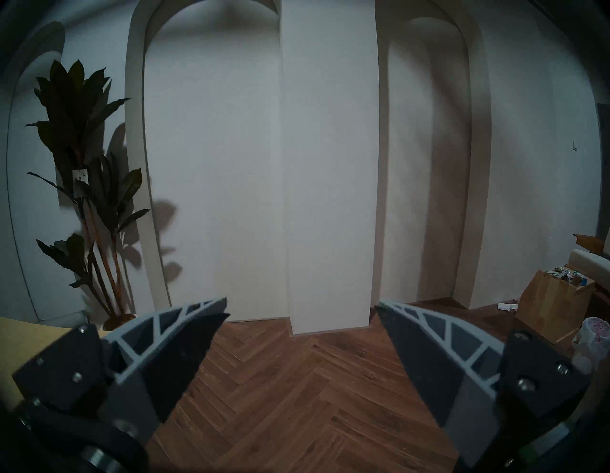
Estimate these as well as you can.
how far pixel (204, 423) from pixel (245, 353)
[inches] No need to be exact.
17
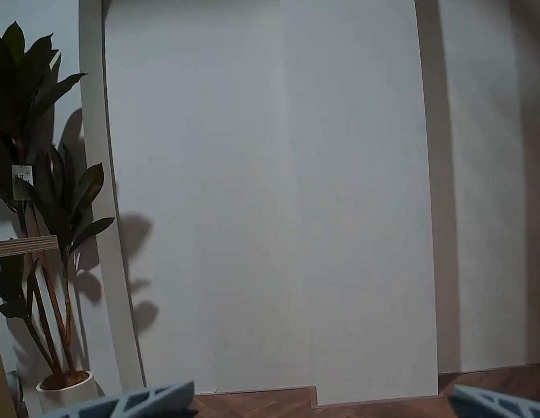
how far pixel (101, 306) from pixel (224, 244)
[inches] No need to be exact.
22
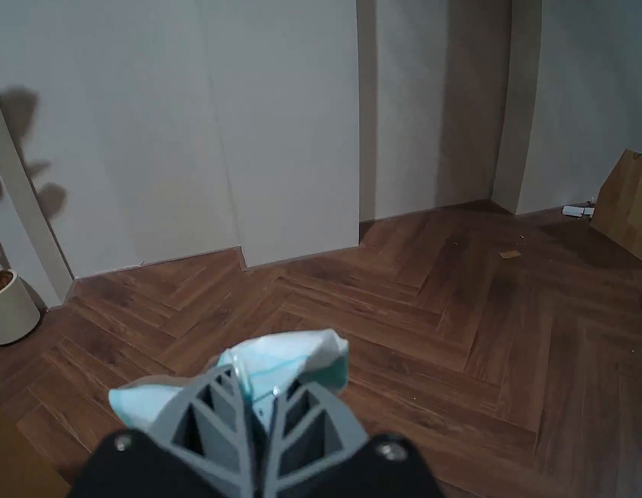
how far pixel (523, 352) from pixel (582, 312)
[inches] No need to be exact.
13
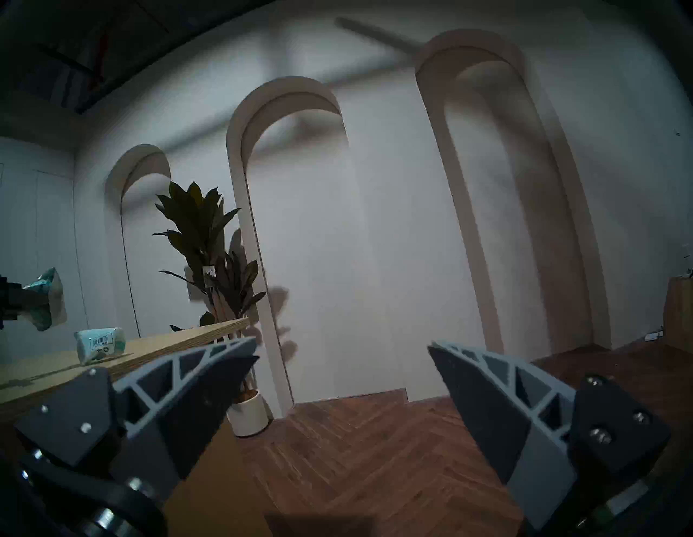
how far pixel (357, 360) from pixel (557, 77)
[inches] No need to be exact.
89
